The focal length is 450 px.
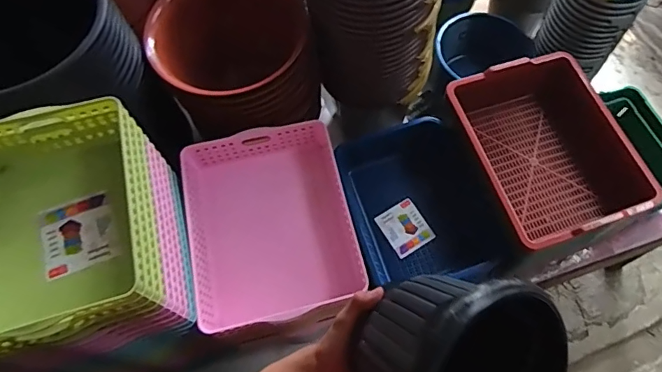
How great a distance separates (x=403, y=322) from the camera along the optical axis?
0.492 m

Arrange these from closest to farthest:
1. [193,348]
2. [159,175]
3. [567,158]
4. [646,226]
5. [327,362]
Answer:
[327,362], [159,175], [193,348], [567,158], [646,226]

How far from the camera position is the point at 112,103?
24.92 inches

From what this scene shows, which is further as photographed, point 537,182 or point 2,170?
point 537,182

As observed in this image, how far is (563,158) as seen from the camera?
911 millimetres

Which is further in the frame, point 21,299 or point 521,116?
point 521,116

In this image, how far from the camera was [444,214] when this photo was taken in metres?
0.932

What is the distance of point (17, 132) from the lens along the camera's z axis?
63.1 cm

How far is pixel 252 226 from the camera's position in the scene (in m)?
0.902

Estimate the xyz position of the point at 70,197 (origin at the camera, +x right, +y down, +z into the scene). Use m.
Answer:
(-0.364, 0.014, 0.684)

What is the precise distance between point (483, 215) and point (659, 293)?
1.034 meters

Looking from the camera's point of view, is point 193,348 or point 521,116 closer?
point 193,348

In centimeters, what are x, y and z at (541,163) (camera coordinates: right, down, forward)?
(45.9, -4.9, 92.4)

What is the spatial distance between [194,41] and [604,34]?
0.915 m

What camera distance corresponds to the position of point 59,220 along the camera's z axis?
2.097ft

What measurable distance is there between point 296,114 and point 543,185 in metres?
0.540

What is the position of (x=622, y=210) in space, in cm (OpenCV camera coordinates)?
(54.0, 4.5, 77.1)

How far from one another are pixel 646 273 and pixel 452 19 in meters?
1.135

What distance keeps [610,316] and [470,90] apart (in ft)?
3.396

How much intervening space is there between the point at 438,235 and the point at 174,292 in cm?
52.3

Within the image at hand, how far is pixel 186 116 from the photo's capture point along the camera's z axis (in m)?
0.971

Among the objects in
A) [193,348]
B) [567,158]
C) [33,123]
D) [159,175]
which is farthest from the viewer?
[567,158]

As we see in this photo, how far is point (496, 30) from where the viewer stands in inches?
44.37
